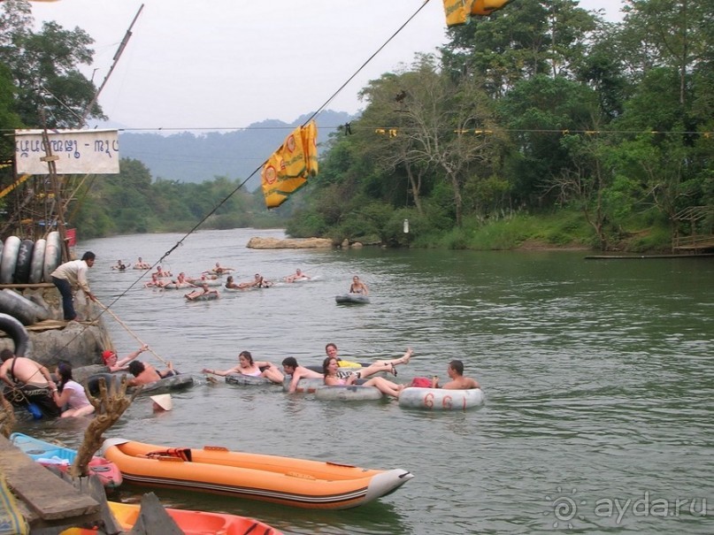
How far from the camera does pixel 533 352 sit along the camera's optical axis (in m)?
19.1

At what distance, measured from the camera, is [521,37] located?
6103cm

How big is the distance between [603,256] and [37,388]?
3185 centimetres

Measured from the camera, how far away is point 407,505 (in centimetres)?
1015

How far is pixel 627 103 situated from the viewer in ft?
154

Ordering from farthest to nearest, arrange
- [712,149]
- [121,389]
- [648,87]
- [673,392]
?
[648,87] > [712,149] > [673,392] > [121,389]

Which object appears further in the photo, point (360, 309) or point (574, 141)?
point (574, 141)

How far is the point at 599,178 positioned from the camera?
161 ft

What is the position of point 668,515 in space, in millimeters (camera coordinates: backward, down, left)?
(-9633, 2775, -3489)

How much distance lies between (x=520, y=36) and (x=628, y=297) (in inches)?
1492

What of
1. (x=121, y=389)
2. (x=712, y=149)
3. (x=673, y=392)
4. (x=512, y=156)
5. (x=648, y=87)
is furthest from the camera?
(x=512, y=156)

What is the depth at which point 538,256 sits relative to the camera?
4619cm

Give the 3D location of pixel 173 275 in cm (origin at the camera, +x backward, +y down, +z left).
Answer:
(-4672, 43, 995)

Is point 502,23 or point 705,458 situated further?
point 502,23

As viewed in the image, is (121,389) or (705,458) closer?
(121,389)

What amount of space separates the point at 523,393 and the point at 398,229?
1833 inches

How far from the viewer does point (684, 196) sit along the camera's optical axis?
41.4 meters

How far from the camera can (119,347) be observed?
73.5 feet

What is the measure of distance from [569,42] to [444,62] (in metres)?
10.2

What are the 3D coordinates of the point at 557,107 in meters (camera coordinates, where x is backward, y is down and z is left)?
(-52.38, -9.75, -12.23)

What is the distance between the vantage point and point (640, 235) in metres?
45.6

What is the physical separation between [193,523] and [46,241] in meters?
13.9

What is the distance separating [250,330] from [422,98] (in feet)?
121
